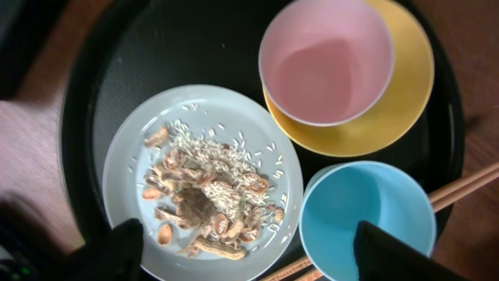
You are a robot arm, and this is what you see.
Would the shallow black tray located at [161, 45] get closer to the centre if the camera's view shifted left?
yes
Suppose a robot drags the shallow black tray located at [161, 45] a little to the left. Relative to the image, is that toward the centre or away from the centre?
away from the centre
